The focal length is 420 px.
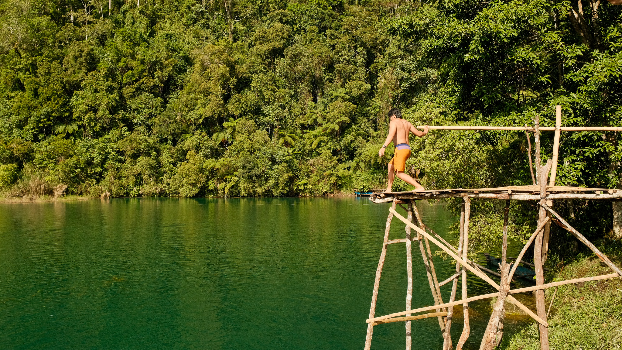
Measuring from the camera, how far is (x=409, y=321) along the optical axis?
8289 mm

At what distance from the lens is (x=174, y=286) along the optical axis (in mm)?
15492

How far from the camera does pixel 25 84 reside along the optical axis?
5147 cm

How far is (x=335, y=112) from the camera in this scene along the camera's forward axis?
52844 mm

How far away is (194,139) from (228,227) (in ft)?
87.3

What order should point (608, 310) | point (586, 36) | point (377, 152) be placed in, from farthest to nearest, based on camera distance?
point (377, 152)
point (586, 36)
point (608, 310)

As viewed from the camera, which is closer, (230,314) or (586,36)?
(586,36)

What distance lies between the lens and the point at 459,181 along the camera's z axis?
13875 millimetres

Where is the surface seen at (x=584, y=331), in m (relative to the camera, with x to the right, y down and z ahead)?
(5.27, 3.01, 8.19)

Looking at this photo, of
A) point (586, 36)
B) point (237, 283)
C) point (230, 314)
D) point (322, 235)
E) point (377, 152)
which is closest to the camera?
point (586, 36)

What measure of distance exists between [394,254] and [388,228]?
12.8 metres

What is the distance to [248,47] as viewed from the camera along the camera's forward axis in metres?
64.7

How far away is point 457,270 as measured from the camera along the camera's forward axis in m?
9.07

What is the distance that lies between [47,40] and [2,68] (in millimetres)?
6343

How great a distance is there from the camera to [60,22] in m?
62.2

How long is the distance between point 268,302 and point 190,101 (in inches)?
1795

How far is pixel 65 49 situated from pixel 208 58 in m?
19.6

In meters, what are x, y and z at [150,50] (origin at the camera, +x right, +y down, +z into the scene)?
(-22.69, -17.63, 60.03)

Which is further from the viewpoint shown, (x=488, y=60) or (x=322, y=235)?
(x=322, y=235)

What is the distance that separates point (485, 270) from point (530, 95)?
19.9 ft

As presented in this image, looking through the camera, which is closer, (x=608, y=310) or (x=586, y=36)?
(x=608, y=310)

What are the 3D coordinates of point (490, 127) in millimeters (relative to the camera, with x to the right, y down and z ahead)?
(3150, -833, 7445)

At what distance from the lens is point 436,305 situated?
7547 mm
